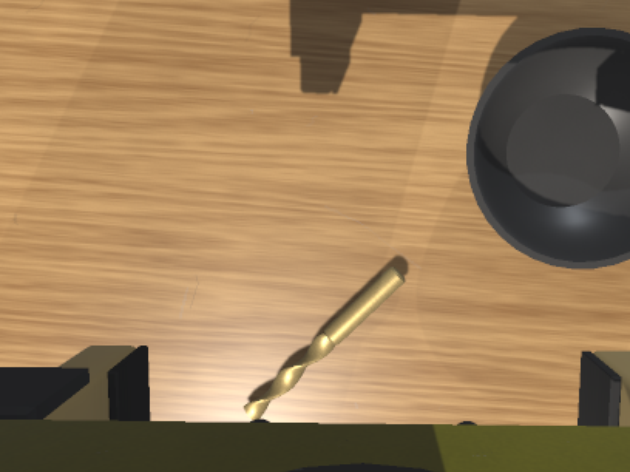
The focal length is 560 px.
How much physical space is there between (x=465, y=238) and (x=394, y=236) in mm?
34

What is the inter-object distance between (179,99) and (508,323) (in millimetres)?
188

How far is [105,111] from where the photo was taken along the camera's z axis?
0.268 m

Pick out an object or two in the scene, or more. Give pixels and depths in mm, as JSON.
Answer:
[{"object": "bowl", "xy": [587, 148], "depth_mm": 241}]

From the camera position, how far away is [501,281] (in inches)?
10.19

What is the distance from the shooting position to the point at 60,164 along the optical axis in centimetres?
27.4

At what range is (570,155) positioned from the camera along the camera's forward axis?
243mm

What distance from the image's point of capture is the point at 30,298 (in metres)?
0.287

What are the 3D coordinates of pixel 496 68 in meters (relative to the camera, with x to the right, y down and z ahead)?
(0.083, -0.076, 0.244)

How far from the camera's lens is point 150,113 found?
266 millimetres

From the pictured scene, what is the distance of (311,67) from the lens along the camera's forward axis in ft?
0.833

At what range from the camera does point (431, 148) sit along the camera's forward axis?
0.831ft

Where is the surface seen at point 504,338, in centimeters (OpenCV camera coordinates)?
(9.2, 5.0, 26.3)
